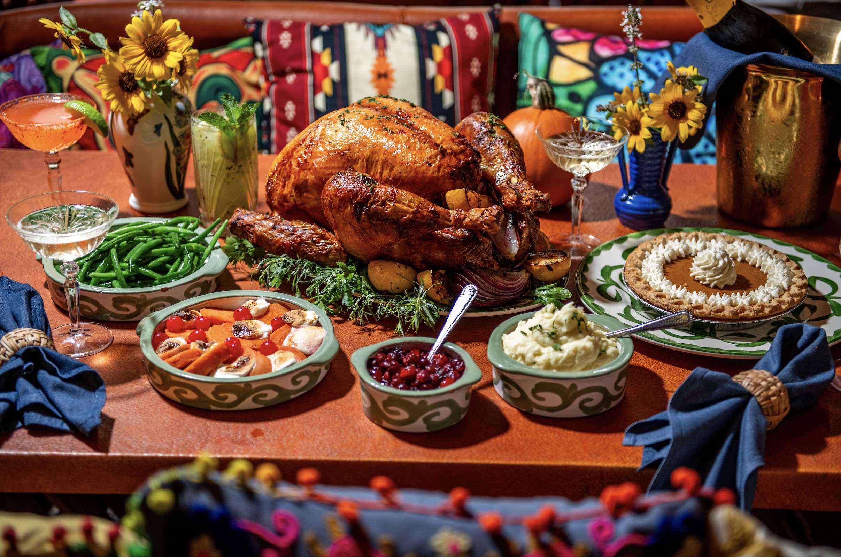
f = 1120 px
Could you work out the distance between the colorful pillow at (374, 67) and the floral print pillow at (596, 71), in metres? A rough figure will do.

Straight line: 0.4 m.

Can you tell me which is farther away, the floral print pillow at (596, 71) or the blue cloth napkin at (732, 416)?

The floral print pillow, I'd say.

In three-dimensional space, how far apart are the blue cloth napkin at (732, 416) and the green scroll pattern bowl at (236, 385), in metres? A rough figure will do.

0.5 m or so.

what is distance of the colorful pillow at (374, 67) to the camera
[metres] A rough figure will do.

The depth is 2.0 m.

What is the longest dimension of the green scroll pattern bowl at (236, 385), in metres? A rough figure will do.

Around 0.2 m, longest side.

